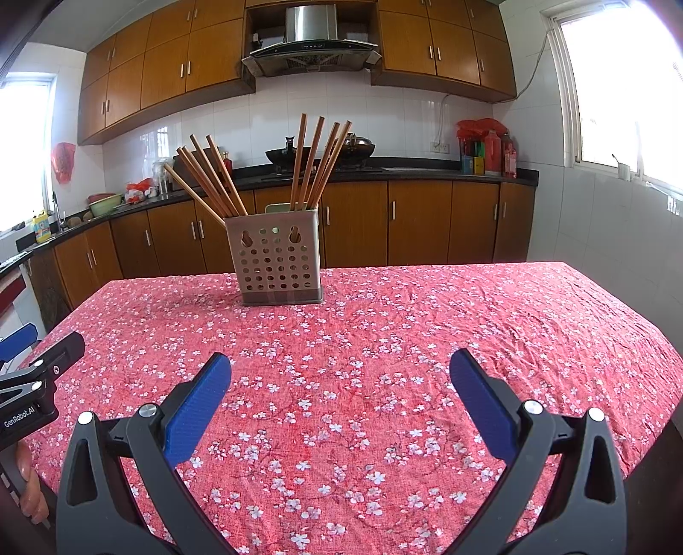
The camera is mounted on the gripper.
How far apart are the spot at pixel (x=322, y=273) and the spot at pixel (x=246, y=100) in real space, point to point?
a. 23.5 ft
b. 12.0 ft
c. 6.1 ft
d. 3.1 ft
Answer:
c.
The spot at pixel (x=415, y=87) is how far from the camera?
a. 3.2 ft
b. 14.1 ft
c. 5.3 ft
d. 8.6 ft
Answer:
c.
the camera and the spot at pixel (x=246, y=100) more than 10 ft apart?
a. No
b. Yes
Answer:
a.
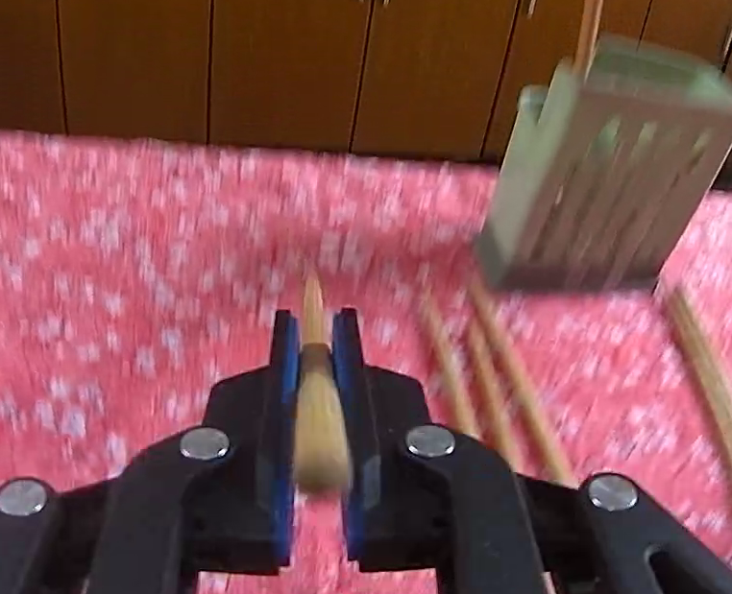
How far apart are the spot at pixel (x=288, y=80) and the spot at pixel (x=564, y=16) in real space, point to point?
a. 1.4 ft
b. 0.8 ft
c. 2.5 ft
d. 0.4 ft
Answer:
c.
The spot at pixel (x=288, y=80) is how far from the camera?
a. 7.2 ft
b. 11.6 ft
c. 4.5 ft
Answer:
c.
the camera and the spot at pixel (x=271, y=366) more than 0.26 ft apart?
a. Yes
b. No
Answer:
a.
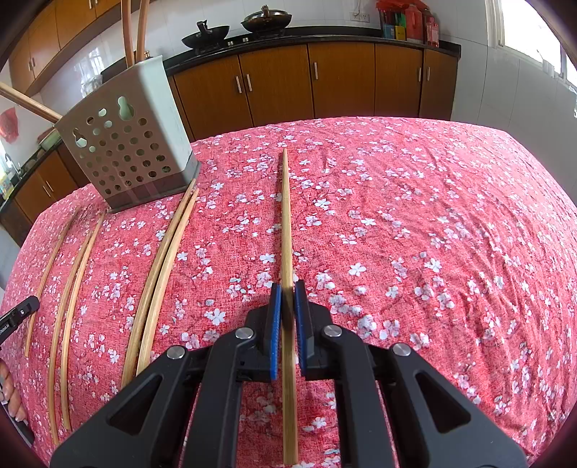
How far apart are the spot at pixel (x=349, y=66) and the spot at pixel (x=241, y=106) in real space, point to point?
a. 1.3 ft
b. 2.2 ft
Answer:
b.
The spot at pixel (x=438, y=124) is how far from the camera?
a. 0.9 ft
b. 3.0 ft
c. 0.5 ft
d. 1.7 ft
Answer:
a.
the camera and the spot at pixel (x=164, y=259) more than 1 ft apart?
a. Yes
b. No
Answer:
b.
